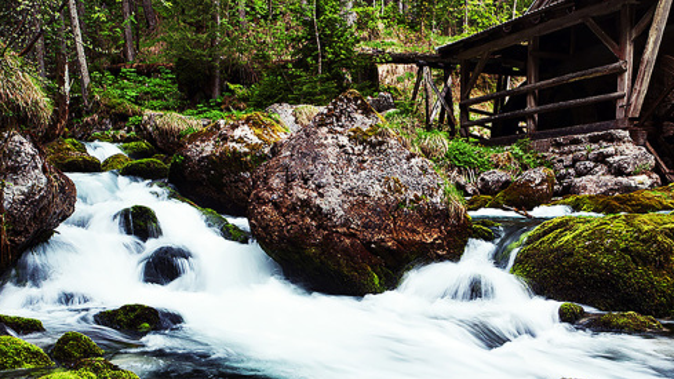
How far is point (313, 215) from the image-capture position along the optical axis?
735 centimetres

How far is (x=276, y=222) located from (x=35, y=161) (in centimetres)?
323

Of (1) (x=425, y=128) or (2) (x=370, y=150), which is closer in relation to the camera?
(2) (x=370, y=150)

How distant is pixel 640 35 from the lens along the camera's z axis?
15.8 meters

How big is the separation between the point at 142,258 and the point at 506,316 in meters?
5.33

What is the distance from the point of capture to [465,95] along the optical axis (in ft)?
63.0

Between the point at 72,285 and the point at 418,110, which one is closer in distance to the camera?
the point at 72,285

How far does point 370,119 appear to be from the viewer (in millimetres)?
8427

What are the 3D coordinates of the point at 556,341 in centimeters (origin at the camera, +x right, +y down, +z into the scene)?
(234, 165, 577)

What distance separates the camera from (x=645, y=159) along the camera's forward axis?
13.2 m

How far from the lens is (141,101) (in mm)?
17619

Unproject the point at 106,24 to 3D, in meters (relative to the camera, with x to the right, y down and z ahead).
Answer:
(-7.52, -5.23, 18.61)

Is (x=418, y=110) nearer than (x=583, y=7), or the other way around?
(x=583, y=7)

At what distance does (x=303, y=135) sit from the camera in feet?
26.4

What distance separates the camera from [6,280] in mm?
6902

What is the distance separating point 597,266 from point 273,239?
4.16 m

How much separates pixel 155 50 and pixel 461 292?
1900 cm

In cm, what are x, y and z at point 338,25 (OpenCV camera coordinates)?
(0, -473, 1719)

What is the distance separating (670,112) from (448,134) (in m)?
6.55

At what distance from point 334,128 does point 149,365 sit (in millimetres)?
4377

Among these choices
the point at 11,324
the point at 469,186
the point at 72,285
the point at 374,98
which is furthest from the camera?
the point at 374,98

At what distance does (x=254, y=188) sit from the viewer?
314 inches

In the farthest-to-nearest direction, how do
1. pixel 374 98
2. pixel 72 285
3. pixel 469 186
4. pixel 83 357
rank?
pixel 374 98
pixel 469 186
pixel 72 285
pixel 83 357
